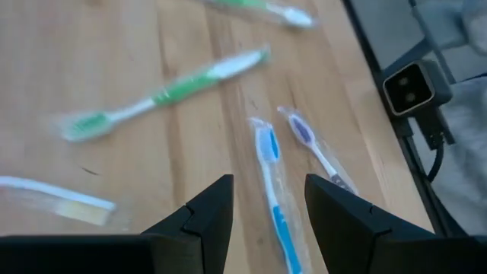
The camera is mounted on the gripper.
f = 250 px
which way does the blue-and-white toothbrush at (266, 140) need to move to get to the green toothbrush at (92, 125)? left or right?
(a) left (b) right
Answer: (a)
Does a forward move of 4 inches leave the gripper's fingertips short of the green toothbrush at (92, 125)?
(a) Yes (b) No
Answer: (b)
